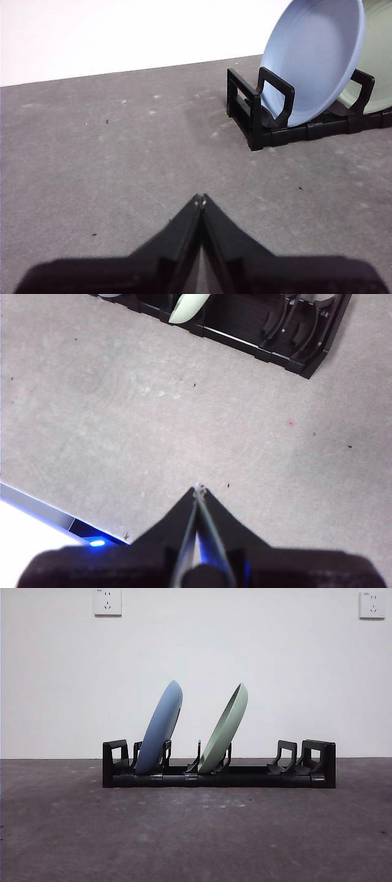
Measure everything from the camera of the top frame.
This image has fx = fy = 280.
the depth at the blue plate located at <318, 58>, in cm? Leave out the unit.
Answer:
38.1
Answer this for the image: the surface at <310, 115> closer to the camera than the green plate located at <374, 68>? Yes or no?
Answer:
Yes.
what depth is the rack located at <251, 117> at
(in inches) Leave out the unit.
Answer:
14.2
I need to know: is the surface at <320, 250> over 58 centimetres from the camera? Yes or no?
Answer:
No.
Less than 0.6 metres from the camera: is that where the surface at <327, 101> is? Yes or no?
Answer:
Yes.
